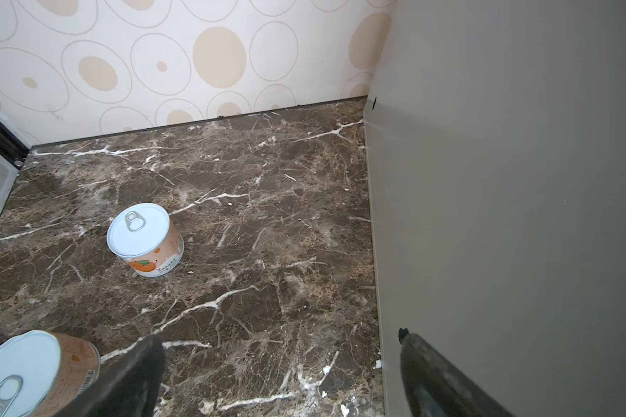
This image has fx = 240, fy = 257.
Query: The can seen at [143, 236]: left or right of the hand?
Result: left
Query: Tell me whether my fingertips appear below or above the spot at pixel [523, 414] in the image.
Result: above
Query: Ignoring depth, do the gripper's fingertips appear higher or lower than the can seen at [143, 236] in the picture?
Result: lower
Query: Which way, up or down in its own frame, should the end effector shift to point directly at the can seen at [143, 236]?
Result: down
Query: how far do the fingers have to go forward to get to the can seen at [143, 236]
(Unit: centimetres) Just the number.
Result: 20
